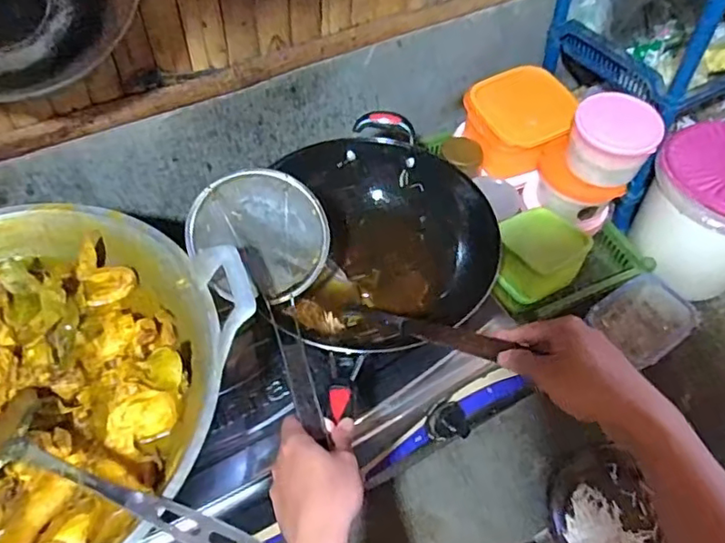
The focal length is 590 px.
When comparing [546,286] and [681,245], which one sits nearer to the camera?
[546,286]

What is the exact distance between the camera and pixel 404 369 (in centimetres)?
70.9

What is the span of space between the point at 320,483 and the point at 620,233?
2.263 feet

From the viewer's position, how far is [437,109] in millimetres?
995

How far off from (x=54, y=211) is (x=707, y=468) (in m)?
0.648

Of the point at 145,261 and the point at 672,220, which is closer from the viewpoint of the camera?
the point at 145,261

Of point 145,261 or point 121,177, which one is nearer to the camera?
point 145,261

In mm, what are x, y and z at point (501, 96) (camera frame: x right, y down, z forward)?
(210, -265, 891)

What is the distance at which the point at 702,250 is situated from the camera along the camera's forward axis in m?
0.937

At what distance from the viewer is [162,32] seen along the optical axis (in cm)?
67.0

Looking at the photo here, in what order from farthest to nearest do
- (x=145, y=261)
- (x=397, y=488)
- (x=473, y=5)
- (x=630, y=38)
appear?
(x=630, y=38), (x=473, y=5), (x=397, y=488), (x=145, y=261)

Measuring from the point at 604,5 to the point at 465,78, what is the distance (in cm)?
22.9

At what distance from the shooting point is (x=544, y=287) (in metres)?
0.807

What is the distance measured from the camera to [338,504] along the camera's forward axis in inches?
17.37

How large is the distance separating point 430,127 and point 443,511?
61.2 centimetres

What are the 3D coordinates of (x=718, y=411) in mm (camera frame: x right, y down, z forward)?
(516, 204, 854)

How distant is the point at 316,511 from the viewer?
17.13 inches

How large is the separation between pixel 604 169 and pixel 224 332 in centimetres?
55.6

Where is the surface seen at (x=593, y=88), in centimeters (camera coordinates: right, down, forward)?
(40.9, -32.4, 104.2)

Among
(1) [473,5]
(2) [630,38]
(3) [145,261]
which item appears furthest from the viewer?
(2) [630,38]

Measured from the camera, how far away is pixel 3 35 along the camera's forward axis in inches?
18.23

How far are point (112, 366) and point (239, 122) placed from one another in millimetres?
378

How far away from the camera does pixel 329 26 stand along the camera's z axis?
77.2 cm
